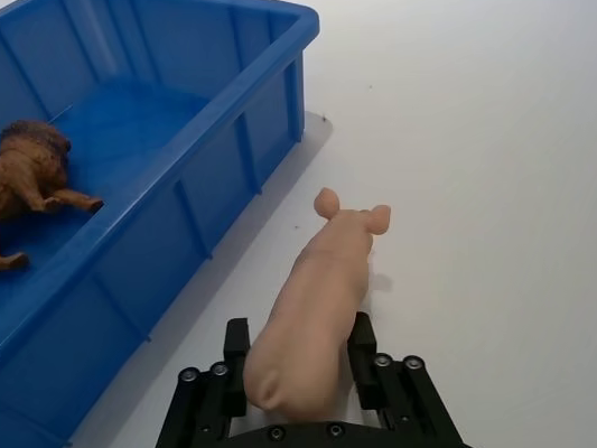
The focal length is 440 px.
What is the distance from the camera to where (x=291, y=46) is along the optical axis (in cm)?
20.9

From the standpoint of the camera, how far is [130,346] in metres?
0.184

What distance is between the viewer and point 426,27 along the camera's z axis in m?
0.350

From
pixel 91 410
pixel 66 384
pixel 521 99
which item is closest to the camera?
pixel 66 384

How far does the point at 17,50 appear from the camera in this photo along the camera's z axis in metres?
0.252

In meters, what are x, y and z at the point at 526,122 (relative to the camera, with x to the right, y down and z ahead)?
(0.141, -0.062, 0.273)

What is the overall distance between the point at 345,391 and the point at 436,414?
0.181ft

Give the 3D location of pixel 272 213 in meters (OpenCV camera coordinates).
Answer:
(-0.014, -0.006, 0.238)

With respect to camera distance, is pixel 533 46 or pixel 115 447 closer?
pixel 115 447

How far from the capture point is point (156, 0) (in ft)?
0.848

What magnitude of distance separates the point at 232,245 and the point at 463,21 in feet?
0.880

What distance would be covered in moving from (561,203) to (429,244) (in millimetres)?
76

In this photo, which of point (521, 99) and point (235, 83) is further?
point (521, 99)

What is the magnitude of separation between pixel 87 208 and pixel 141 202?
10.0cm

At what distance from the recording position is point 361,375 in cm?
14.6

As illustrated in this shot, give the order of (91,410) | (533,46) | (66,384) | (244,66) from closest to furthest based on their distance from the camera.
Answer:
1. (66,384)
2. (91,410)
3. (244,66)
4. (533,46)

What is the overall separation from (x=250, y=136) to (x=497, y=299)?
0.136 metres

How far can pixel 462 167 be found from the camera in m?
0.253

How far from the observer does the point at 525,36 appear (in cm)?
33.1

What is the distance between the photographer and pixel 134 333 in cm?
18.3

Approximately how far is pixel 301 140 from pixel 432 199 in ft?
0.286

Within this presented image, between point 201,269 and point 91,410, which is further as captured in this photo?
point 201,269

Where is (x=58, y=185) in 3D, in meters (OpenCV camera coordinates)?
(-0.128, -0.021, 0.229)
